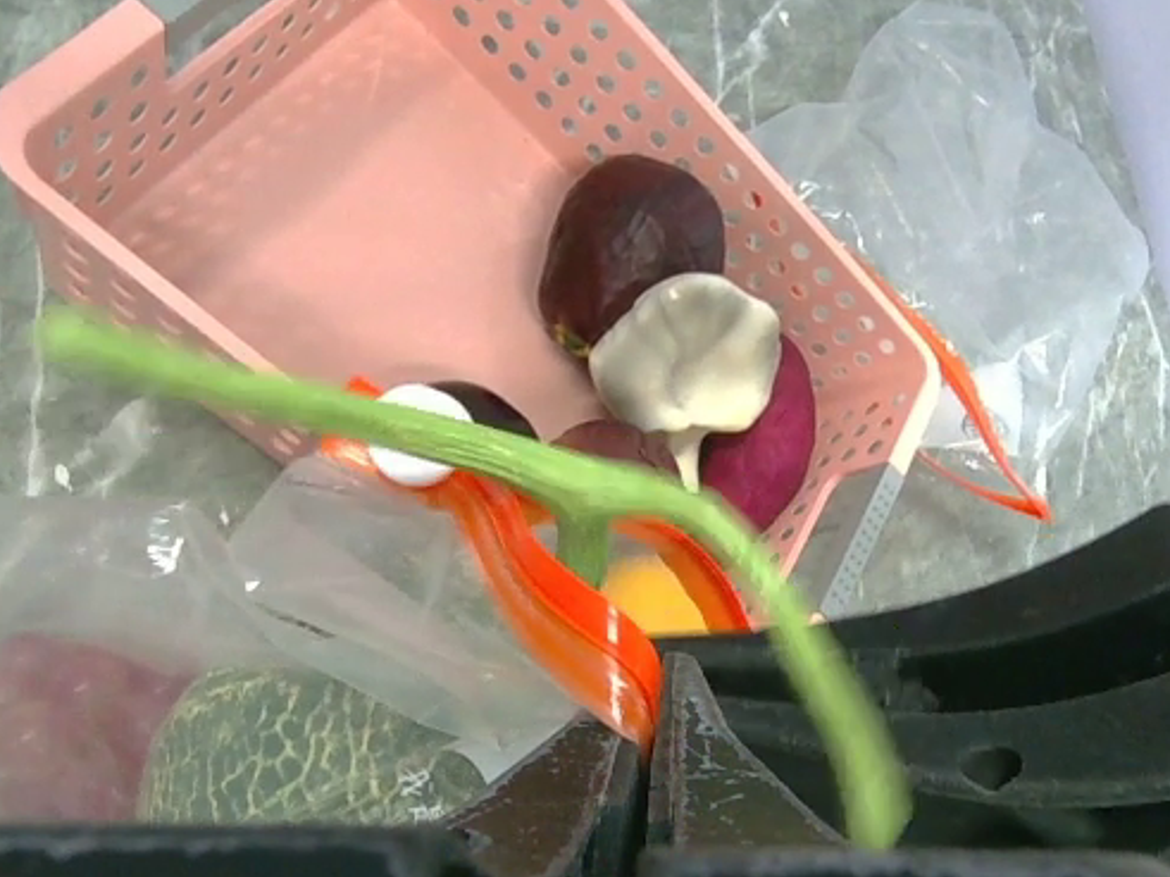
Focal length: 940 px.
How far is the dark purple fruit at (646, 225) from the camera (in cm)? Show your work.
Real span ≈ 7.9 cm
Edges: (538, 291), (705, 190)
Span in the image = √((705 - 538)² + (291 - 190)²) = 195 px
Distance from the camera = focal length × real span / span in the image = 940 × 7.9 / 195 = 38.1 cm
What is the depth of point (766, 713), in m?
0.163
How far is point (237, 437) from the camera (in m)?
0.330
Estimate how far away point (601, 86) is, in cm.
38.2
